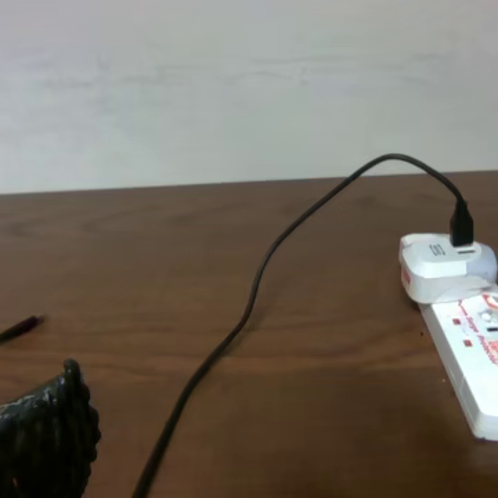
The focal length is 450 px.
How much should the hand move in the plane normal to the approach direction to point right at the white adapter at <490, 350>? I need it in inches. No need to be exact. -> 5 inches right, 5 inches down
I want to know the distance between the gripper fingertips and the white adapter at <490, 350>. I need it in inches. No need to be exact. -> Around 9 inches
